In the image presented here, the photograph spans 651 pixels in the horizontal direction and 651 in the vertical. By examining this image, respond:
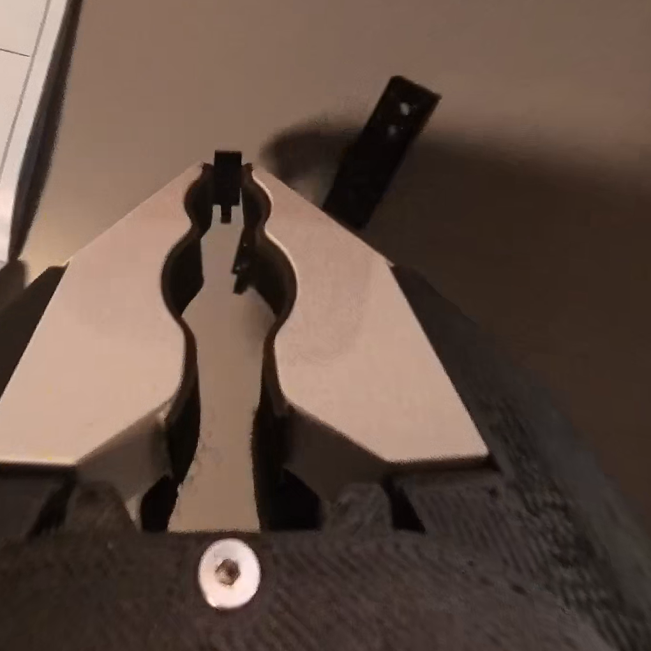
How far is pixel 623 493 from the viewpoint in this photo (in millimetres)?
201

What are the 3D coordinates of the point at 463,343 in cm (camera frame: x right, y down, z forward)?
(2.1, 0.2, 8.8)

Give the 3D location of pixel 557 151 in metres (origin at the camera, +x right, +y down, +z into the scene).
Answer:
(0.073, -0.058, 0.173)

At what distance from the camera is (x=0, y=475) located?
0.202ft

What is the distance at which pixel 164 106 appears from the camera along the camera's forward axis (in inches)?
6.22

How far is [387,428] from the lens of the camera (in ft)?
0.245

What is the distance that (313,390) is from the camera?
7.7cm

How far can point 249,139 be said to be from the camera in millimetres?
163

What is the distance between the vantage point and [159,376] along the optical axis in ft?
0.244

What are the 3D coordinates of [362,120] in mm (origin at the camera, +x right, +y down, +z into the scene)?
(12, -69, 165)

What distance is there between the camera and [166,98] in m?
0.157

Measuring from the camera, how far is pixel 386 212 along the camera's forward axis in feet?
0.569
